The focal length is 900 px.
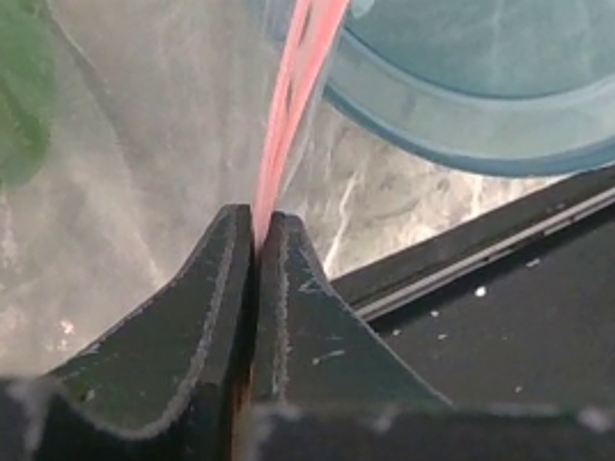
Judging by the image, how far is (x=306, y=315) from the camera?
0.100 metres

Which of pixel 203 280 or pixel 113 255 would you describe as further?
pixel 113 255

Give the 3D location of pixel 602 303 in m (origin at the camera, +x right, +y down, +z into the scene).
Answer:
(0.096, 0.023, 0.296)

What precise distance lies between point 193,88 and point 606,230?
0.145 m

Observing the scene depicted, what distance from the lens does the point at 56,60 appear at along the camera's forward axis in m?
0.211

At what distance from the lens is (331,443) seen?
0.033 m

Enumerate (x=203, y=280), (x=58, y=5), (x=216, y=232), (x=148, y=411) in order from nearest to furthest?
1. (x=148, y=411)
2. (x=203, y=280)
3. (x=216, y=232)
4. (x=58, y=5)

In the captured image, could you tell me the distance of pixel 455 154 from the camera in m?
0.181

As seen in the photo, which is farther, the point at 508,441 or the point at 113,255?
the point at 113,255

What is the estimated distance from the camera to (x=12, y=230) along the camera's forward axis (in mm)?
217

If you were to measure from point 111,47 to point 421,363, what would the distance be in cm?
13.0

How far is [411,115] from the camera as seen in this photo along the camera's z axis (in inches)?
7.20

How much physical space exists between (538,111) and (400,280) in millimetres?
87

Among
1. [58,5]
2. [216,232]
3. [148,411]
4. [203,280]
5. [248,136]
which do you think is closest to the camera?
[148,411]

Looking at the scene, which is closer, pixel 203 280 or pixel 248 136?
pixel 203 280

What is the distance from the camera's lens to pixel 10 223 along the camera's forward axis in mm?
216

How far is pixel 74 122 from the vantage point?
21.6 cm

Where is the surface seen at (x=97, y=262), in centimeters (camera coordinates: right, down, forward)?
(-5.3, 0.8, 22.7)

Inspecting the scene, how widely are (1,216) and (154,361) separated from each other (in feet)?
0.465

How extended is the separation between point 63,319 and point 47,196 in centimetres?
3.2

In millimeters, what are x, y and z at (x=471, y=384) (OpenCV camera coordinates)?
(50, 46, 281)

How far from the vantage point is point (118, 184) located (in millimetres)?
225

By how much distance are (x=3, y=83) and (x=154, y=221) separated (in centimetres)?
5.1
